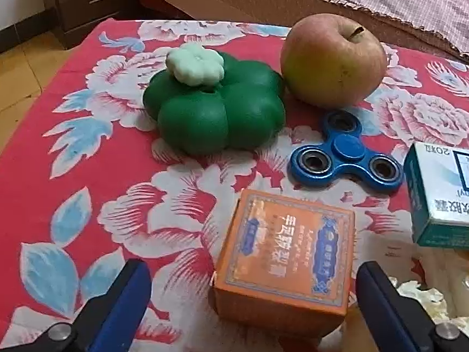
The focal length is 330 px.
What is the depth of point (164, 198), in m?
0.18
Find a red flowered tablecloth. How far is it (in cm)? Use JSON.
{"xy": [42, 197], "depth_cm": 17.3}
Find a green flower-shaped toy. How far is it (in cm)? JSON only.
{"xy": [215, 104], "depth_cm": 19.2}
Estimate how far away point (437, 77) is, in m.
0.29
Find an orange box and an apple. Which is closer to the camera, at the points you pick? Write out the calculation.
Orange box: pixel (286, 252), depth ≈ 11.6 cm
Apple: pixel (332, 61), depth ≈ 19.4 cm
Compare the depths: 11.6 < 19.4
Answer: orange box
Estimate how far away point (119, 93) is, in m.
0.24
